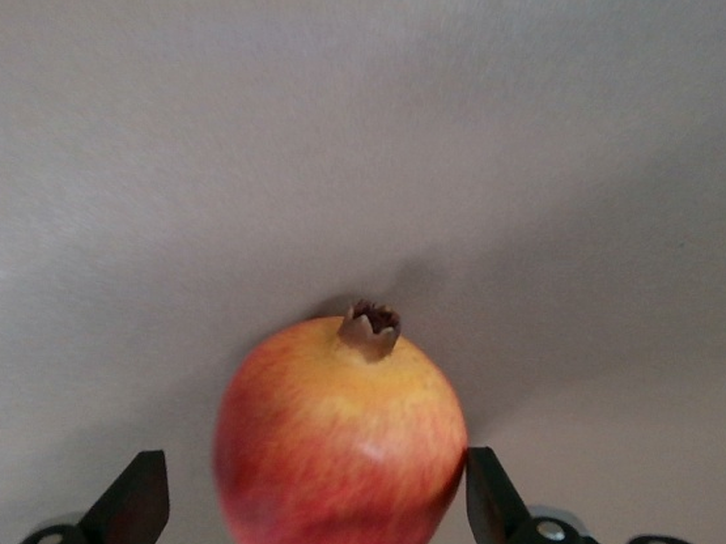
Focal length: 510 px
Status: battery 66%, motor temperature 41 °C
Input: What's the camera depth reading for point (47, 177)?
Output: About 16.0 cm.
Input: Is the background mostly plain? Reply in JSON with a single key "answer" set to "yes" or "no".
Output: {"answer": "yes"}
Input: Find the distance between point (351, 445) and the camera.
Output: About 12.2 cm.
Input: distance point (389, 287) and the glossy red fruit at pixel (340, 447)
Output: About 6.7 cm.
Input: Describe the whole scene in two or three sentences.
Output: A red and yellow pomegranate sits between two black gripper fingers at the bottom of the view. Its brown crown points upward, and the background is a plain grey surface with soft shadows.
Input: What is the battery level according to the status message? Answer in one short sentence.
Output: The battery level is 66%.
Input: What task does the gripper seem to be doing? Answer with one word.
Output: Grasping
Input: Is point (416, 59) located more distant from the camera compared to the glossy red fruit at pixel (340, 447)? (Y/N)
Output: Y.
